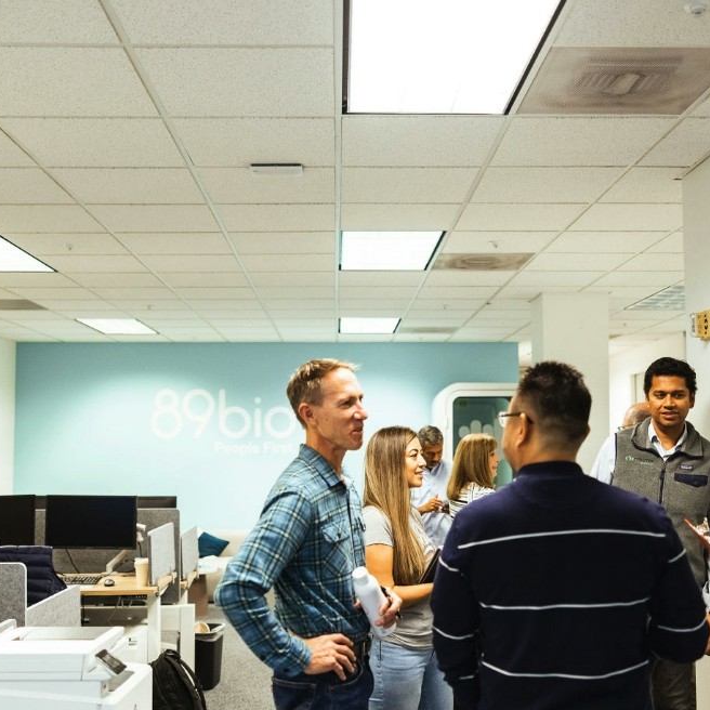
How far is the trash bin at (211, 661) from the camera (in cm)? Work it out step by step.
Edge pixels: (209, 622), (208, 690)
Actual size ≈ 39.3 cm
Size in the image = √((209 - 208)² + (690 - 622)²) = 68 px
Focal length ≈ 860 px
Depth = focal length · actual size / size in the image = 860 · 39.3 / 68 = 497.0 cm
